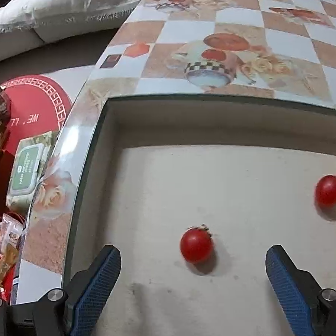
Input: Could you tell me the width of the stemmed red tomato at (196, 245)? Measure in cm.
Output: Somewhere near 2.0 cm.
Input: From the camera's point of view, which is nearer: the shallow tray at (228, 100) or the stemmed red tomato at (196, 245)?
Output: Looks like the stemmed red tomato.
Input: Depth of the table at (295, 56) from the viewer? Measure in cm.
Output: I'd say 21.9 cm.
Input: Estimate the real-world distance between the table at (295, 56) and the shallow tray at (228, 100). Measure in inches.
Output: 5.8 in
